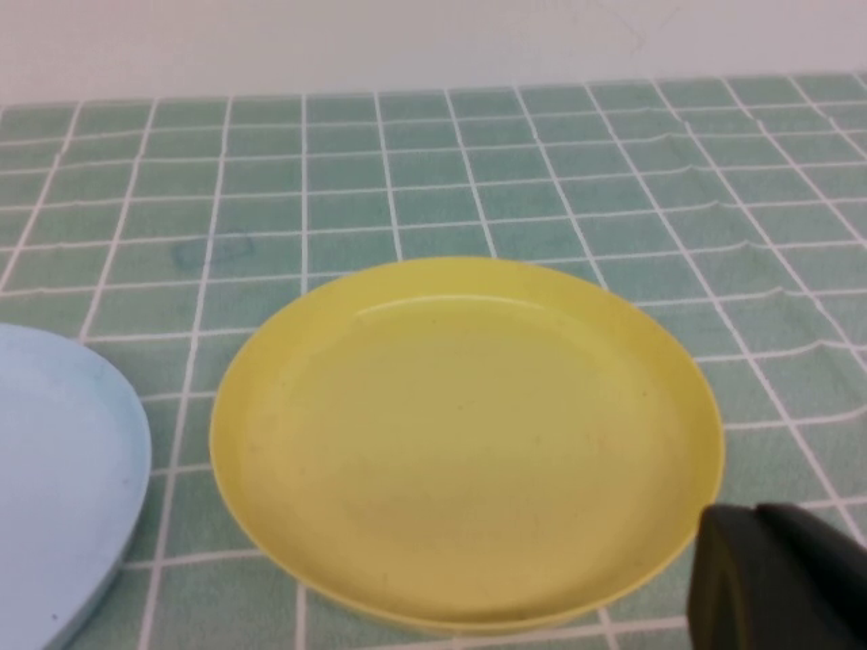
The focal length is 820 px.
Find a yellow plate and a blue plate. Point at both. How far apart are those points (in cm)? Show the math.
Yellow plate: at (462, 434), depth ≈ 32.2 cm
Blue plate: at (62, 474), depth ≈ 30.7 cm
Gap in the image plane ≈ 15.0 cm
Depth gap = 32.2 - 30.7 = 1.5 cm
Total distance = sqrt(gap in the image plane^2 + depth gap^2) = sqrt(15.0^2 + 1.5^2) = 15.1 cm
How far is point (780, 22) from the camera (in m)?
0.53
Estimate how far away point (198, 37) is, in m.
0.49
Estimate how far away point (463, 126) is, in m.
0.50
